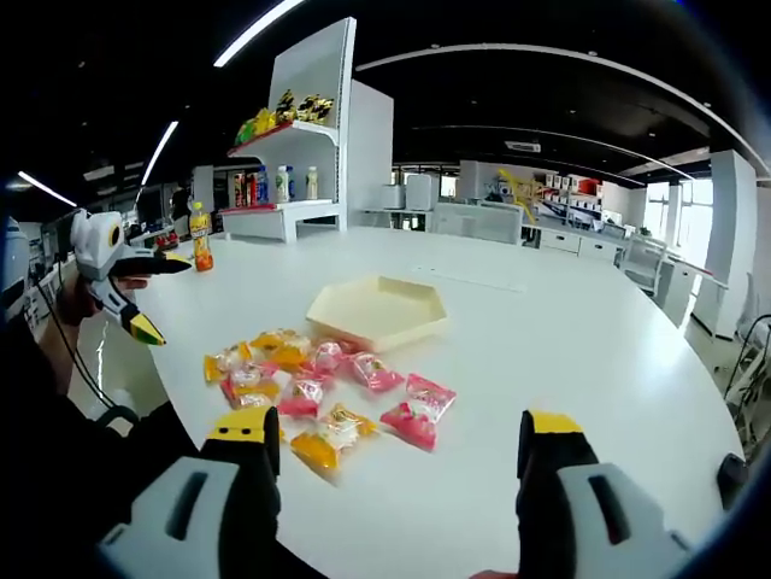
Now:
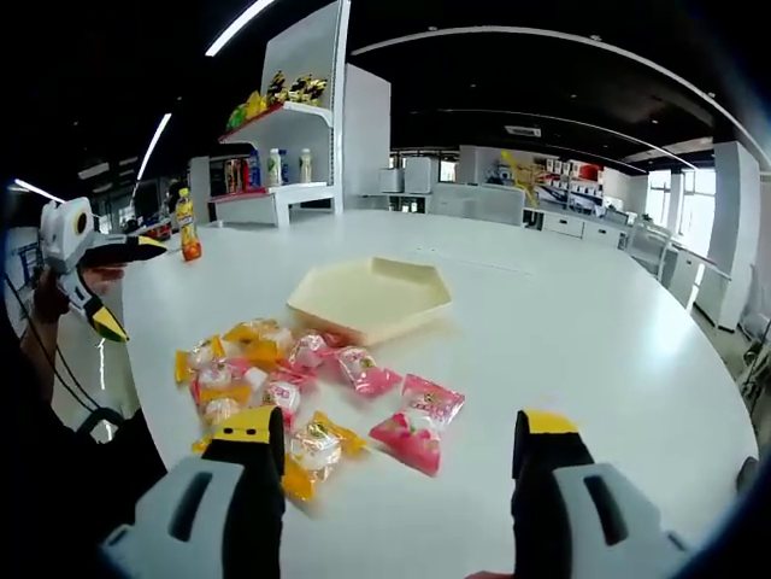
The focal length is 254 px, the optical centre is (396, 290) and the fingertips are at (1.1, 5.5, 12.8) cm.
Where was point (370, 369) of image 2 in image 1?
[379, 370]
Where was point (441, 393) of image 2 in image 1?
[437, 389]
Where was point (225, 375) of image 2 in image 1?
[255, 375]
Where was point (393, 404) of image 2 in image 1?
[398, 397]
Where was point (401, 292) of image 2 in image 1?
[405, 308]
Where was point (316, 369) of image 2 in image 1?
[334, 370]
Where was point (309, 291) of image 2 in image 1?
[324, 306]
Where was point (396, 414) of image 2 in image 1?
[401, 403]
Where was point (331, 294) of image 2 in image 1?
[345, 309]
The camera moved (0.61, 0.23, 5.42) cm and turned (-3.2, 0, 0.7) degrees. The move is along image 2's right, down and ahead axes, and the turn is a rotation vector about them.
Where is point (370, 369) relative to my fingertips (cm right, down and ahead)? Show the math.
Match in image 1: (379, 370)
Lens distortion: small
Without the rotation = (379, 370) rotated by (3.2, 0, -0.7) degrees = (380, 355)
Shift in y = 355 - 369 = -14 px
Pixels from centre = 355 - 290 = 65 px
Depth = (focal length × move down - pixels from centre × move ahead) / shift = (254 × 0.23 - 65 × 5.42) / (-14) = (58.42 - 352.3) / (-14) = -293.88 / (-14) = 21.0 cm
Right of the camera ≈ -2.2 cm
Down from the camera ≈ 6.8 cm
Offset = (right, down, depth) - fingertips = (-2.2, 6.8, 21.0) - (1.1, 5.5, 12.8) = (-3.3, 1.3, 8.2) cm
Between the fingers? no
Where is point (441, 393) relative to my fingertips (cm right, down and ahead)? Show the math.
Match in image 1: (437, 389)
Lens distortion: small
Without the rotation = (437, 389) rotated by (3.2, 0, -0.7) degrees = (437, 372)
Shift in y = 372 - 393 = -21 px
Pixels from centre = 372 - 290 = 82 px
Depth = (focal length × move down - pixels from centre × move ahead) / shift = (254 × 0.23 - 82 × 5.42) / (-21) = (58.42 - 444.44) / (-21) = -386.02 / (-21) = 18.4 cm
Right of the camera ≈ 3.5 cm
Down from the camera ≈ 8.0 cm
Offset = (right, down, depth) - fingertips = (3.5, 8.0, 18.4) - (1.1, 5.5, 12.8) = (2.4, 2.5, 5.6) cm
Between the fingers? no
